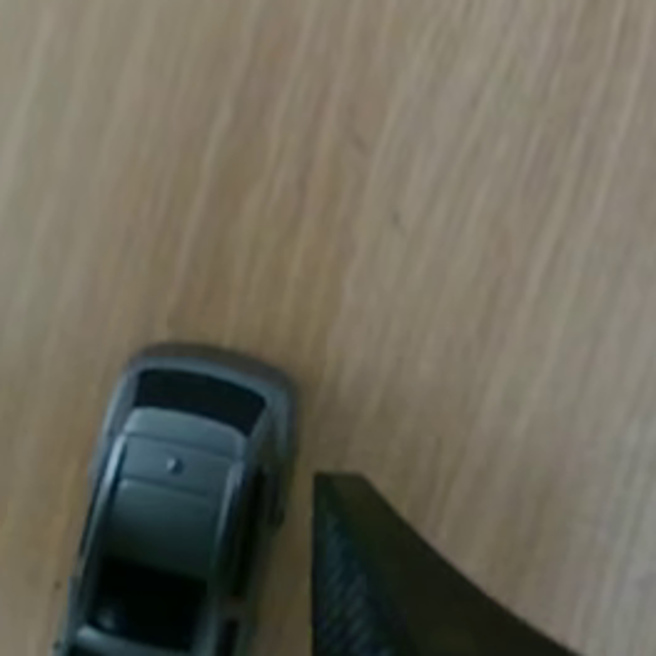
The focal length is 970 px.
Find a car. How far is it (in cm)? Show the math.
Location: (193, 460)
Edge pixels: (75, 573), (253, 609)
Apparent size = √((253 − 75)² + (609 − 573)²) = 182 px
Real size ≈ 2.4 cm
Depth = focal length × real size / apparent size = 970 × 2.4 / 182 = 12.8 cm
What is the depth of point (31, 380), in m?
0.147
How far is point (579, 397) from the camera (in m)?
0.139
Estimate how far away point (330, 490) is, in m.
0.124
